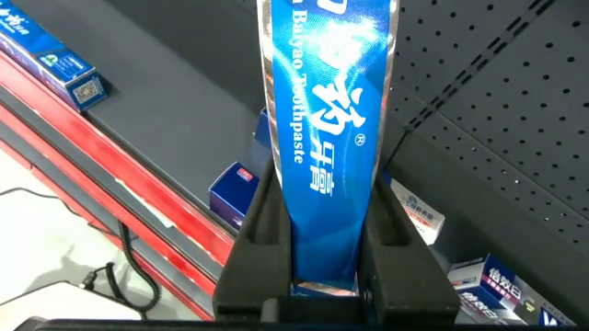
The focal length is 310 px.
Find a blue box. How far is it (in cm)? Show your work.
Pixel: (56, 65)
Endpoints: (32, 74), (58, 41)
Span in the image = √((58 − 32)² + (74 − 41)²) = 42 px
True span ≈ 4.3 cm
Distance from the camera = focal length × true span / span in the image = 310 × 4.3 / 42 = 31.7 cm
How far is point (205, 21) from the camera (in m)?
0.450
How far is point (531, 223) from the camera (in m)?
0.433
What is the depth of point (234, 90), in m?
0.404
